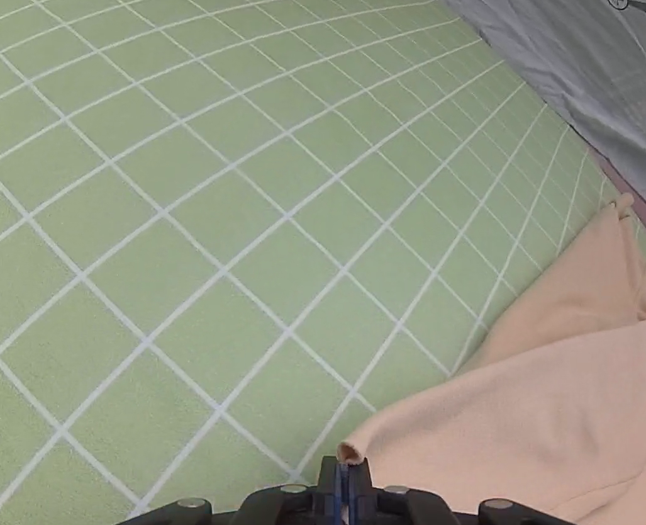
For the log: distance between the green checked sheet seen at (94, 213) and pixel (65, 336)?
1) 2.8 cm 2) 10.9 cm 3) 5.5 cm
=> 3
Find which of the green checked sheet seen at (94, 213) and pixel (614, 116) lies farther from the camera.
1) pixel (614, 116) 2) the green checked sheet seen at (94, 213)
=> 1
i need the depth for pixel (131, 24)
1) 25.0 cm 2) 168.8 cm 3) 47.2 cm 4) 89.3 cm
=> 1
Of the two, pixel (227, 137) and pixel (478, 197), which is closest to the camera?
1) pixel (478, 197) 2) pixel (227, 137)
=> 2
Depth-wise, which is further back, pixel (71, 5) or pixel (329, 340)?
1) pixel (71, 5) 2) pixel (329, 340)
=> 1
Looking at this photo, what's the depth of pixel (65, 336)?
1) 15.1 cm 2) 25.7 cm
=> 1
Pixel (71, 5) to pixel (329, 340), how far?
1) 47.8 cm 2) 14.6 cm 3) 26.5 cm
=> 3
